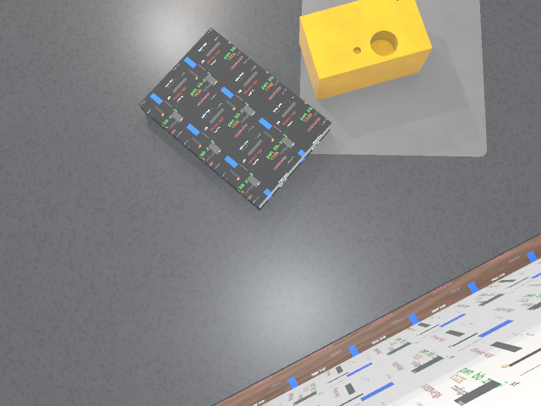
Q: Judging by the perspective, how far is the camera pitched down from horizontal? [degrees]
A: 79
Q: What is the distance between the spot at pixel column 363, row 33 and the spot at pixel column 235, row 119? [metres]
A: 0.226
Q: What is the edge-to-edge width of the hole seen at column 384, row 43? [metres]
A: 0.040
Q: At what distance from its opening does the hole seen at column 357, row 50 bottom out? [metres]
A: 0.008
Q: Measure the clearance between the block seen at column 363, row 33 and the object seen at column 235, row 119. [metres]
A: 0.024
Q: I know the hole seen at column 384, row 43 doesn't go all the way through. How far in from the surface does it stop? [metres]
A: 0.026
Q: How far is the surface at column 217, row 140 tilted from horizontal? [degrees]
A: 0
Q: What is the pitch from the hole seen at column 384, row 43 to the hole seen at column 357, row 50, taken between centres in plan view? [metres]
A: 0.040
